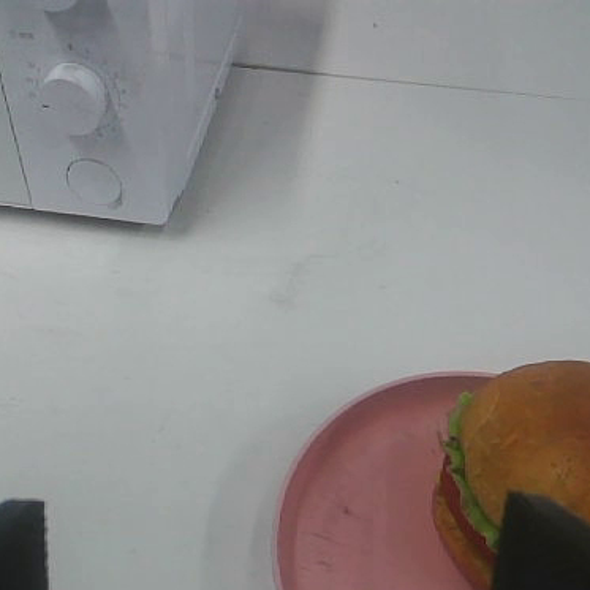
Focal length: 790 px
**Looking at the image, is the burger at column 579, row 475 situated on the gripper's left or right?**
right

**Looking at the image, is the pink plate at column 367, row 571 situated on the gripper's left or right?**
right

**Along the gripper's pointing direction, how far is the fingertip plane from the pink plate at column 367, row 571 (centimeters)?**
21.7cm

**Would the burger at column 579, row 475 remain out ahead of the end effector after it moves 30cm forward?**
no

